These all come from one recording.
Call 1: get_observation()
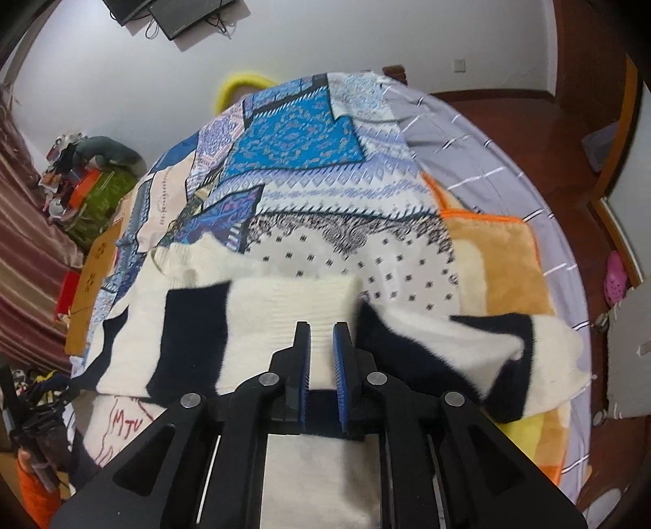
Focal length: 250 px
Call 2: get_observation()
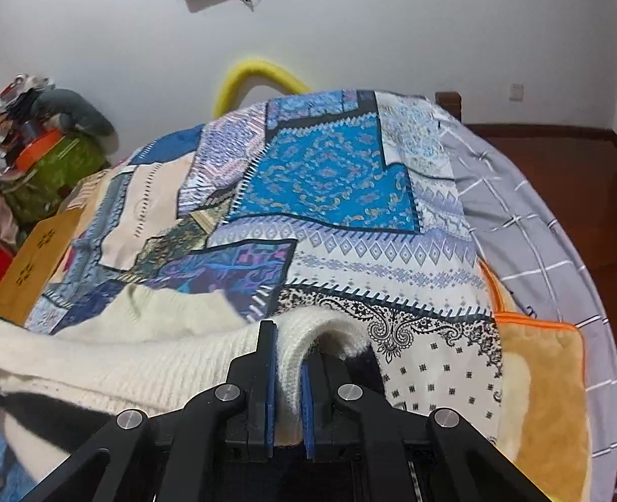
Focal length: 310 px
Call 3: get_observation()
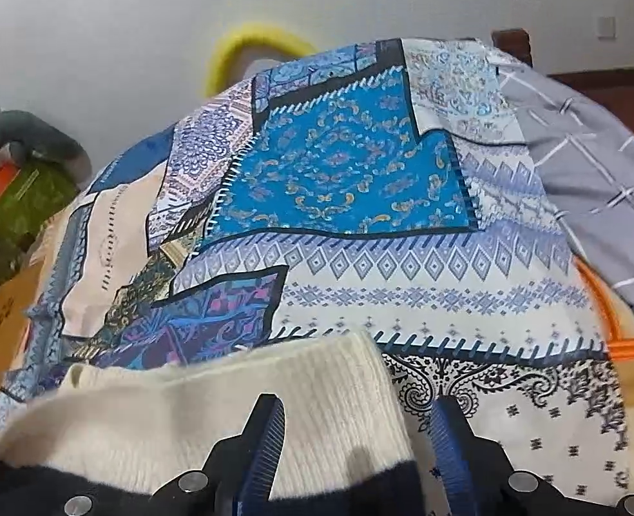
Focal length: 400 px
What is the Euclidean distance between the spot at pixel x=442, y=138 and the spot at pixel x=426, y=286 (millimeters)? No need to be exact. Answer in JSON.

{"value_mm": 155}

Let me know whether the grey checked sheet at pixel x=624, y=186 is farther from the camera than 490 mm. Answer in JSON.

{"value": false}

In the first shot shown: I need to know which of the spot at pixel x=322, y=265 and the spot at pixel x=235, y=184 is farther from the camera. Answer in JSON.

{"value": "spot at pixel x=235, y=184"}

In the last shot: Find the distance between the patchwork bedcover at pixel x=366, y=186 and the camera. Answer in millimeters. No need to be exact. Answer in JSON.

{"value_mm": 362}

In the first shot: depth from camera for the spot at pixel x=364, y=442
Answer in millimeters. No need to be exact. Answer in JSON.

{"value_mm": 158}

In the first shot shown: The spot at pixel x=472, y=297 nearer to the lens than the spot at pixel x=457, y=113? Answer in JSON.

{"value": true}

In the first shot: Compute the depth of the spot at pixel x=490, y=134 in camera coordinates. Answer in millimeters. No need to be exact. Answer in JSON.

{"value_mm": 932}

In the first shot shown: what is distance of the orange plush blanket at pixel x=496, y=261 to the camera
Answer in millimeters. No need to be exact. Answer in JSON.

{"value_mm": 219}

